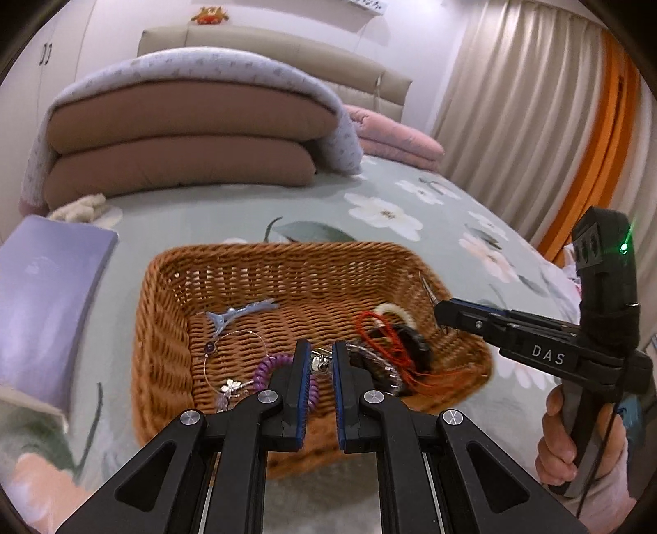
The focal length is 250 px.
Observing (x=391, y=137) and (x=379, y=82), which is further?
(x=379, y=82)

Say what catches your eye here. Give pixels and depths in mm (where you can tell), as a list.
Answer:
- lavender box (49, 304)
- small silver charm (230, 386): 175 mm
- pale blue hair clip (240, 314): 222 mm
- red cord bracelet (381, 333)
- purple bead (211, 348): 195 mm

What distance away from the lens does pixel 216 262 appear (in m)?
0.218

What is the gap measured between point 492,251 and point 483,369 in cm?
57.9

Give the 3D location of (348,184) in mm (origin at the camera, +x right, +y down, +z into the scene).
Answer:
(70, -269, 668)

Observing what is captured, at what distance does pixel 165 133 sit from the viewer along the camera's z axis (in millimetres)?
347

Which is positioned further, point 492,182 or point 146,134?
point 492,182

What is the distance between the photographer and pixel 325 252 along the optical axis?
265mm

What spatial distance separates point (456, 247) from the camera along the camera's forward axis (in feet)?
1.791

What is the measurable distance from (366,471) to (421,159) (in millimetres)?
1526

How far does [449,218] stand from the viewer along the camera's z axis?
0.712 m

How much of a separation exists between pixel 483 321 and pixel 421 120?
8.086ft

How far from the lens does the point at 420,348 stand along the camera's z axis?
20.0 centimetres

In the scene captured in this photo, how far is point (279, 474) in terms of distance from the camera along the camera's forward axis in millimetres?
104

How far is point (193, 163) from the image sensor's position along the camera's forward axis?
0.402 meters

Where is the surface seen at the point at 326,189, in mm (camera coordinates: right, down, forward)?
(8, -226, 596)

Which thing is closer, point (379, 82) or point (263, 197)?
point (263, 197)

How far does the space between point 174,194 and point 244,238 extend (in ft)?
0.668
